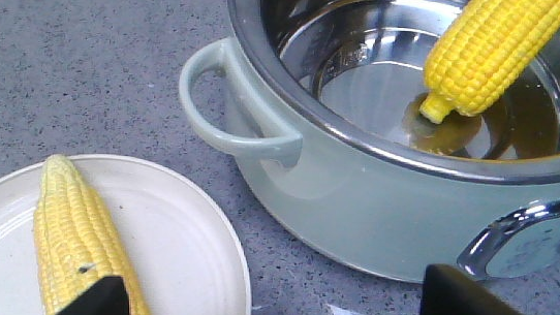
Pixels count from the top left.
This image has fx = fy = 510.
If this photo were cropped to just its left half, would most of the pale plate seen at [181, 243] survive the crop?

yes

If this photo were printed as a transparency, would the corn appear on the left or right when viewed face-down?

left

Which half of the photo, left or right, would you crop off to get rid of the corn?

right

